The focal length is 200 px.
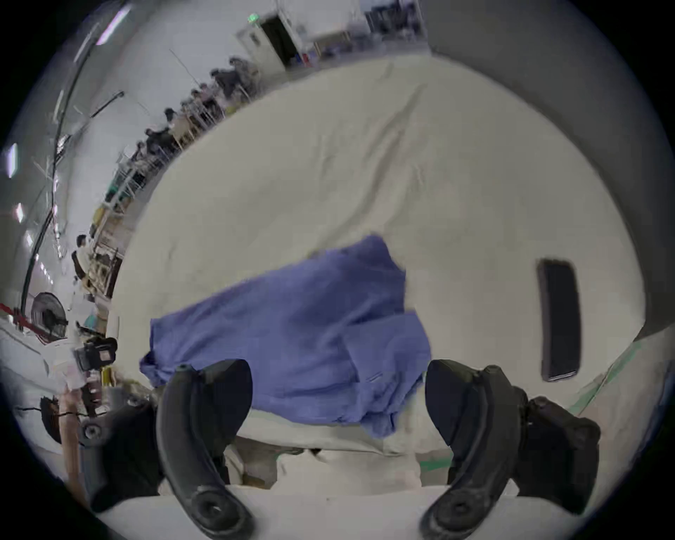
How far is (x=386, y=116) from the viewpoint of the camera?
37.4 cm

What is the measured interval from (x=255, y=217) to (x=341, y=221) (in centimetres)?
18.8

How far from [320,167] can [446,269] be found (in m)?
0.299

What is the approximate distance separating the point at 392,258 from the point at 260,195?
31.6 centimetres

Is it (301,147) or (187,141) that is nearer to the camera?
(301,147)

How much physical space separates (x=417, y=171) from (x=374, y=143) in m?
0.124

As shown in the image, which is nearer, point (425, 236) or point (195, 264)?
point (425, 236)

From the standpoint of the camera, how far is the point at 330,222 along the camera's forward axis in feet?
0.979

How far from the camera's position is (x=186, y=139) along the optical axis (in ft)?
11.652

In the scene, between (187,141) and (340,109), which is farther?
(187,141)

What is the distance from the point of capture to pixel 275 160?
0.439m

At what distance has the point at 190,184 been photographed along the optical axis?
64.9 centimetres

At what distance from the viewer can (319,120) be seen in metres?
0.461

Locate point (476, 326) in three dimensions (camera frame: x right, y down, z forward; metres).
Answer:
(0.153, 0.062, 0.181)

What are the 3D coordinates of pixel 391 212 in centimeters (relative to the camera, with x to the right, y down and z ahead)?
(7.7, -8.3, 27.0)

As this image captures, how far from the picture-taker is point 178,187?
0.727 m

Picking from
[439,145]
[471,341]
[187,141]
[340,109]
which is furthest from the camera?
[187,141]

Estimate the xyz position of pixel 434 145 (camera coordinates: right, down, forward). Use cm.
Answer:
(17.9, -23.2, 29.5)

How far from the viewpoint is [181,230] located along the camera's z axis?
1.617 feet

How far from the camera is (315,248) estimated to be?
28.8 cm

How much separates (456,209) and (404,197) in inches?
3.13

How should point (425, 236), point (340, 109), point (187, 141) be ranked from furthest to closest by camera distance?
1. point (187, 141)
2. point (340, 109)
3. point (425, 236)

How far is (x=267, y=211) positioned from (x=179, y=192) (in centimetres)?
71.6
